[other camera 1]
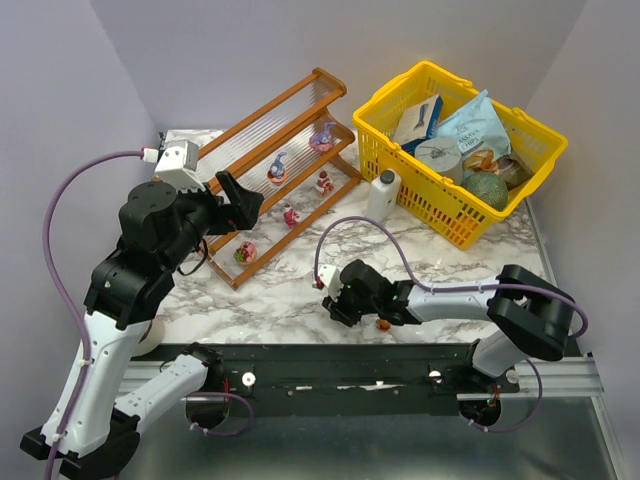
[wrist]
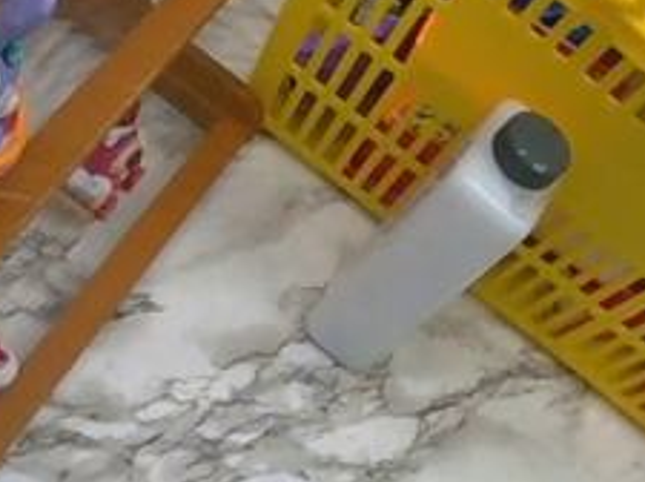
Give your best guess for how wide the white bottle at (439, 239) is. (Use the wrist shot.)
4.8cm

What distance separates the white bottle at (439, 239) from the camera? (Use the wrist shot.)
53.6cm

